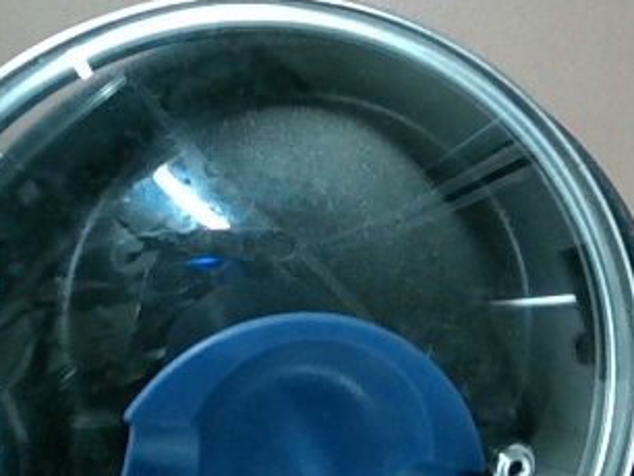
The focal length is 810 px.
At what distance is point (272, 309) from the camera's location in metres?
0.18

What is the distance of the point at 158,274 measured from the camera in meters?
0.17

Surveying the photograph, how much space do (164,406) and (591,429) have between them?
100mm

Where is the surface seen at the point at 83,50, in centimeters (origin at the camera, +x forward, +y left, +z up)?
(16.0, 4.6, 3.7)

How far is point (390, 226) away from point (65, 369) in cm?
7.8

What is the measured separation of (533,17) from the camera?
252 mm

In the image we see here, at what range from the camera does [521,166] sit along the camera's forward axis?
0.581 ft

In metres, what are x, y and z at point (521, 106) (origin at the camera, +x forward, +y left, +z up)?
(0.172, -0.045, 0.029)

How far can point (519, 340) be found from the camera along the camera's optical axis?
0.19m

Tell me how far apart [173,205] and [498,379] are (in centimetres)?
8.7

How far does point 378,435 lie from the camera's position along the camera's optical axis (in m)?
0.14

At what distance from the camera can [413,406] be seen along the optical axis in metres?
0.13

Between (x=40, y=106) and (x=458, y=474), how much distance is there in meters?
0.11

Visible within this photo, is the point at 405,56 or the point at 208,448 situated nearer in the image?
the point at 208,448

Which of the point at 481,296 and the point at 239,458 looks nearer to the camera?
the point at 239,458

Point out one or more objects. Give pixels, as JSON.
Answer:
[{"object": "glass lid", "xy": [378, 203]}]

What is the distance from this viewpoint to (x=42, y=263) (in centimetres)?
17.3

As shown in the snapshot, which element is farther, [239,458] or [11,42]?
[11,42]
